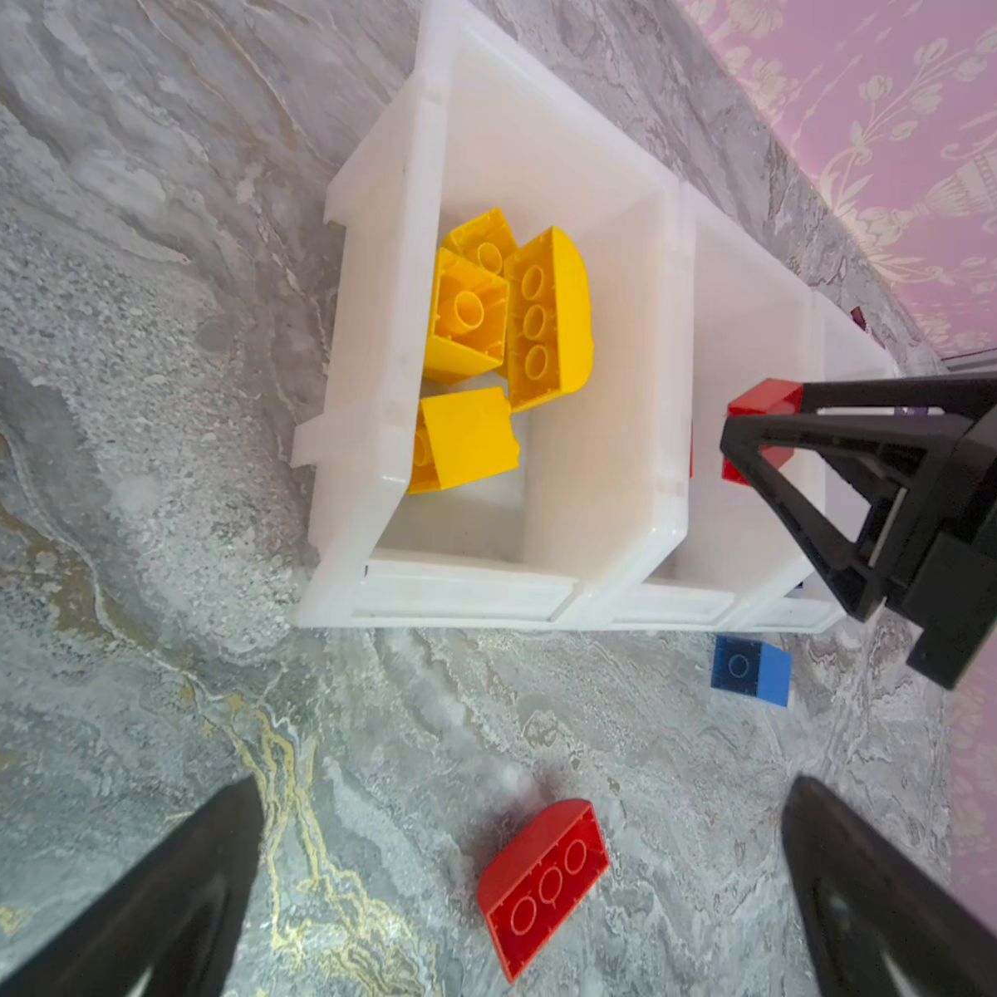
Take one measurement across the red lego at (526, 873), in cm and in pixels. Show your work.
True size ≈ 4.1 cm
Edges: (501, 852), (571, 911)
Size in the image = √((571 − 501)² + (911 − 852)²) = 92 px
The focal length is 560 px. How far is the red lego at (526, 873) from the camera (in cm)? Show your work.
Distance from the camera = focal length × true size ÷ size in the image = 560 × 4.1 ÷ 92 = 25.0 cm
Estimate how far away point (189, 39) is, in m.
0.193
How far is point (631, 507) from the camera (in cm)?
21.3
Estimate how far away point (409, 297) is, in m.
0.151
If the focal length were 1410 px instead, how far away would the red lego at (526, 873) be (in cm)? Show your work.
Distance from the camera = focal length × true size ÷ size in the image = 1410 × 4.1 ÷ 92 = 62.8 cm
